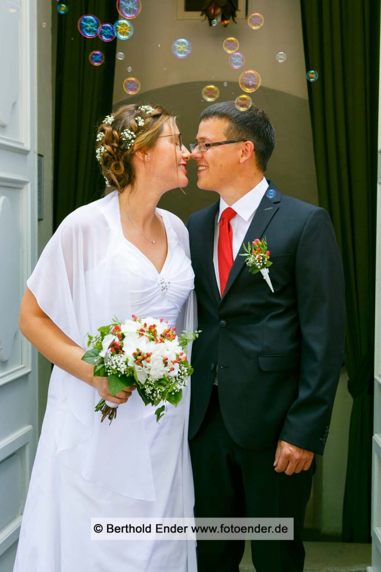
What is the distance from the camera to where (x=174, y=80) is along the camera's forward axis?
16.3 ft

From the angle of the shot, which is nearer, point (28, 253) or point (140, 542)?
point (140, 542)

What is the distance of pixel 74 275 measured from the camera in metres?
2.40

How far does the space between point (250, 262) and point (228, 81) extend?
2.99 m

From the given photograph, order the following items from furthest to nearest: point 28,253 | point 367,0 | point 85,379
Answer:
point 367,0 > point 28,253 > point 85,379

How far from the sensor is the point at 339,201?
4.35 m

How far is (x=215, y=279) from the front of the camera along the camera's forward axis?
260 centimetres

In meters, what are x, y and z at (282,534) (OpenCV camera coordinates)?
(0.37, 1.01, 2.54)

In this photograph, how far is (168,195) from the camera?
18.9 ft

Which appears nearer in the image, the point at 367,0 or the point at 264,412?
the point at 264,412

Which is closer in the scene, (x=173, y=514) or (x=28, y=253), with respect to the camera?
(x=173, y=514)

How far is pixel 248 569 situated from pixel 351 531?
0.85 m

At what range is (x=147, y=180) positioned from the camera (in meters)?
2.59

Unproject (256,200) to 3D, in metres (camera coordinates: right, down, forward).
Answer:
(0.28, -0.36, 2.66)

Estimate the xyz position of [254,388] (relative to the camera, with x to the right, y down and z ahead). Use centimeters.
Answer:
(26, 41, 250)

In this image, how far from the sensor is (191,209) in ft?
19.1

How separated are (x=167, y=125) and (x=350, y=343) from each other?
242cm

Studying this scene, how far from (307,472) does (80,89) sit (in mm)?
3014

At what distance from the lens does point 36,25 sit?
10.9ft

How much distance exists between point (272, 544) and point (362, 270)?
2.31 metres

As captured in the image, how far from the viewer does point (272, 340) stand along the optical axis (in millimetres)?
2473

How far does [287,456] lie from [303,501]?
12.7 inches

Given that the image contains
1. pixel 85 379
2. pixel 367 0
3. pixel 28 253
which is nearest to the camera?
pixel 85 379
